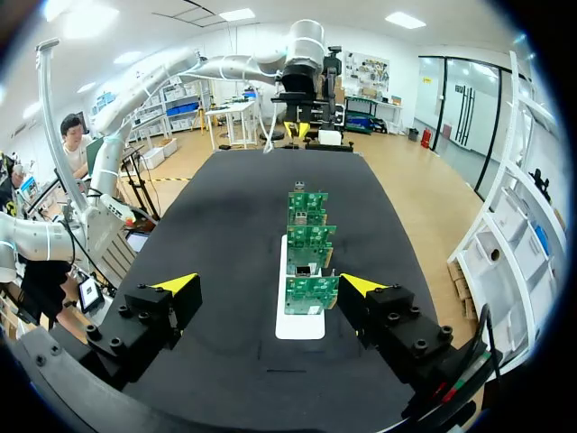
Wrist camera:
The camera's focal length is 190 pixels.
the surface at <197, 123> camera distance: 372 cm
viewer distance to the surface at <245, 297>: 31 cm
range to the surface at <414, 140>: 326 cm
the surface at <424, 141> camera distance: 306 cm
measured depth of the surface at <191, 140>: 331 cm
